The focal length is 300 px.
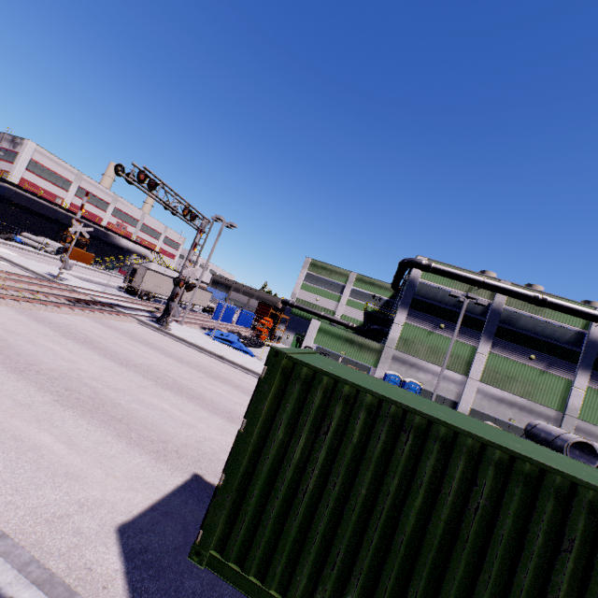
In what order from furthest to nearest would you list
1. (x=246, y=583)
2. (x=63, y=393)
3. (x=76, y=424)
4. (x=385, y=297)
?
(x=385, y=297) > (x=63, y=393) > (x=76, y=424) > (x=246, y=583)

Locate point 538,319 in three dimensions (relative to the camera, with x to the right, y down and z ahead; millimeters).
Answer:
(22469, 1883, 28031)

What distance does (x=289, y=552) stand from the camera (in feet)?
10.1

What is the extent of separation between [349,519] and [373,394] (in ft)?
4.05

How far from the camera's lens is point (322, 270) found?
164ft

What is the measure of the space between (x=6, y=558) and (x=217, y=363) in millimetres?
14828

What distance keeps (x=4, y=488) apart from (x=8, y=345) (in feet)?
23.1

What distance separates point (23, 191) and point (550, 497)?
65.4 m

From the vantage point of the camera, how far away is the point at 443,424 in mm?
2922

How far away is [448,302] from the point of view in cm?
3002

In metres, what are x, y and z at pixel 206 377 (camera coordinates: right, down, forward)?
(-4.48, 3.80, 14.57)

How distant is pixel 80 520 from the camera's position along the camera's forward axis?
4551 millimetres

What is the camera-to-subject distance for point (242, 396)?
1368 cm

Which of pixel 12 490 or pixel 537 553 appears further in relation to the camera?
pixel 12 490

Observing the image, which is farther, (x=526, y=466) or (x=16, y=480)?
(x=16, y=480)

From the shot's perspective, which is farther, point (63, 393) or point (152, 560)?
point (63, 393)

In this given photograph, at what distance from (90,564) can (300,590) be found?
303cm

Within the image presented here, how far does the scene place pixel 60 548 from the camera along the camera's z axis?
404 cm

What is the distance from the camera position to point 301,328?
161 feet

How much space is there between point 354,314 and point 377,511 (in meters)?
45.3

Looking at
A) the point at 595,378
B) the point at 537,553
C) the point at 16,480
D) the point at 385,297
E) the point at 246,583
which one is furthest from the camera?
the point at 385,297

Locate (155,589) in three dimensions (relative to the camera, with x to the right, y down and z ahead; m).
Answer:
(-1.92, 3.88, 3.99)

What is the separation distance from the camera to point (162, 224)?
74.8m
